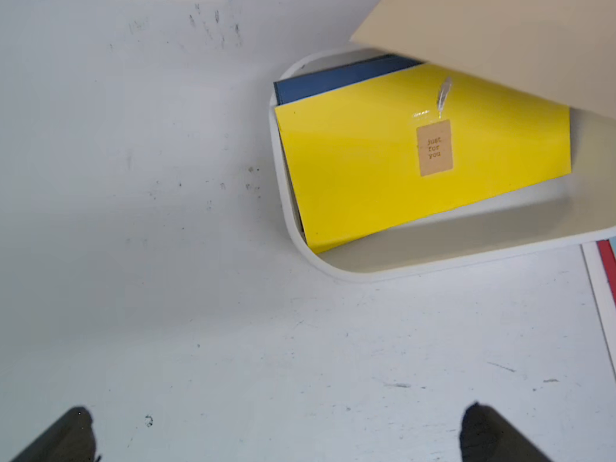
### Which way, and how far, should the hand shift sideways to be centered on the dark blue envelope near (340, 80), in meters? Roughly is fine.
0.04 m to the right.

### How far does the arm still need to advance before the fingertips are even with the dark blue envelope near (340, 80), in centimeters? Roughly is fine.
Roughly 21 cm.

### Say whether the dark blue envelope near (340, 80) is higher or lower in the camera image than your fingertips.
Higher.

